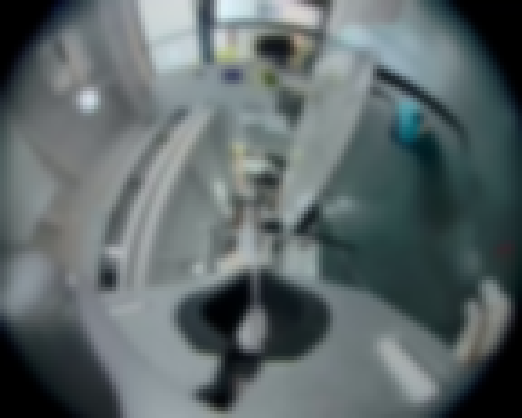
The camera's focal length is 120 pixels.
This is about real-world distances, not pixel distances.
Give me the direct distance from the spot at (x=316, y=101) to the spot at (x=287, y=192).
~0.71 metres
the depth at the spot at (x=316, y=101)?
~0.51 metres
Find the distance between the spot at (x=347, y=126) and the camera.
~0.30 metres
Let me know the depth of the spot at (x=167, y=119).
~2.80 metres
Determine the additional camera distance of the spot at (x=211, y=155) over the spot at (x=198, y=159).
~0.84 metres
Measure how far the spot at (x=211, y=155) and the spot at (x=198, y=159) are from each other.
~0.97 metres
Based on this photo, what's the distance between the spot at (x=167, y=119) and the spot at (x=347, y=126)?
~4.69 metres
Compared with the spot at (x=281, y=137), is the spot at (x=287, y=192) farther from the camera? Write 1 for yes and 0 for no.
0
